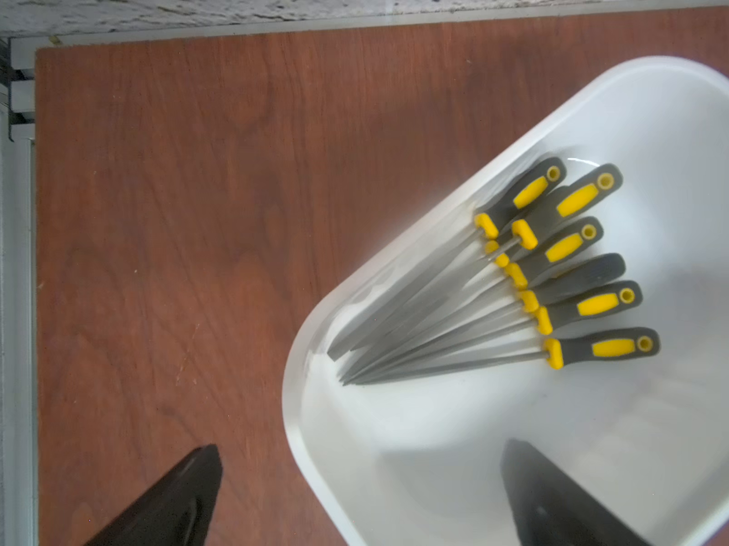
[request] Give me the depth of the spot at (569, 327).
(A) 4.9 cm
(B) 9.9 cm
(C) 19.7 cm
(D) 39.4 cm
[reply] C
[request] Please report the distance between the lens and the spot at (107, 174).
(A) 12.2 cm
(B) 21.2 cm
[reply] B
[request] How far from the camera would you say the spot at (148, 396) is?
(A) 42.8 cm
(B) 19.7 cm
[reply] B
